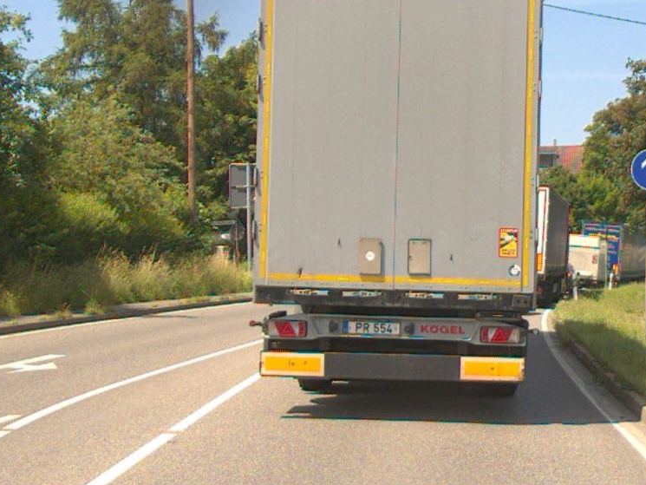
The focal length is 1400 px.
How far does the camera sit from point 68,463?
10.0m

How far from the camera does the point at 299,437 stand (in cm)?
1157

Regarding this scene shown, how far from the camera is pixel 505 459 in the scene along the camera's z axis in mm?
10452

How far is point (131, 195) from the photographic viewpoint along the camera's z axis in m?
37.3

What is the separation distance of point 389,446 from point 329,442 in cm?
59

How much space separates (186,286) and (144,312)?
8.06 metres

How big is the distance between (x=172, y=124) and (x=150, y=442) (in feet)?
130

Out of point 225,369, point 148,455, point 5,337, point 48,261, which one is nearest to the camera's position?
point 148,455

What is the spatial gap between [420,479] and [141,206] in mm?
28560

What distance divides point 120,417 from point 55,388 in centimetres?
274

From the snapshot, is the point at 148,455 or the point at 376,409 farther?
the point at 376,409

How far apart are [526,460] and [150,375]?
7.26 m

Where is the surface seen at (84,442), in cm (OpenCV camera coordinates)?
(-184, 149, 1107)

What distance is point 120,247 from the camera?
3684cm

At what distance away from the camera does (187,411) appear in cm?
1316

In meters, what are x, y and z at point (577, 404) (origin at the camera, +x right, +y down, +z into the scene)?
(2.60, 1.58, 14.16)

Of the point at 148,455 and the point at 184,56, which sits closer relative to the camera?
the point at 148,455

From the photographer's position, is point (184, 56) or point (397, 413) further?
point (184, 56)

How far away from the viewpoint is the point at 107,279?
3325 cm

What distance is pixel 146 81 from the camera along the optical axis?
5056 cm

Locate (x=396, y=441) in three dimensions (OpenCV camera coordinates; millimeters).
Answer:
(595, 1515, 11210)

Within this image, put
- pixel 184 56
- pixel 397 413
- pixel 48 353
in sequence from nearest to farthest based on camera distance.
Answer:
pixel 397 413
pixel 48 353
pixel 184 56

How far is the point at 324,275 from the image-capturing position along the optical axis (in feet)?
40.8
